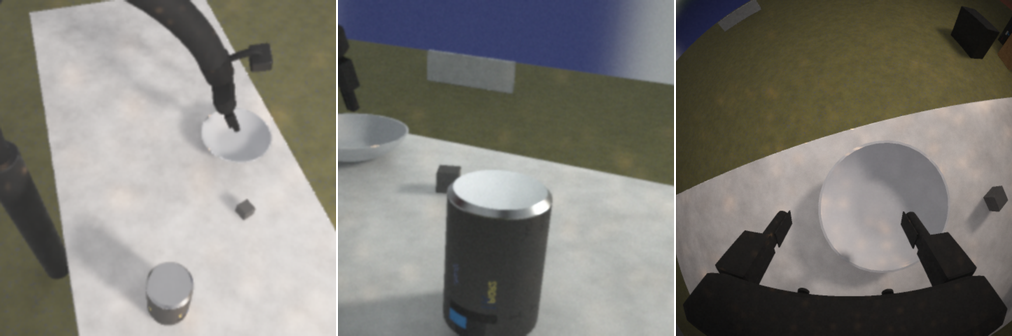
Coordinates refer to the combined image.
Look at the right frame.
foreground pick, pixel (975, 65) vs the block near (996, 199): the block near (996, 199)
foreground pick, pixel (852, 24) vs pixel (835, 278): pixel (835, 278)
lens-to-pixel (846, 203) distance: 20 cm
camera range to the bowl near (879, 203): 20 cm
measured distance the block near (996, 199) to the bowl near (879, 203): 17 cm
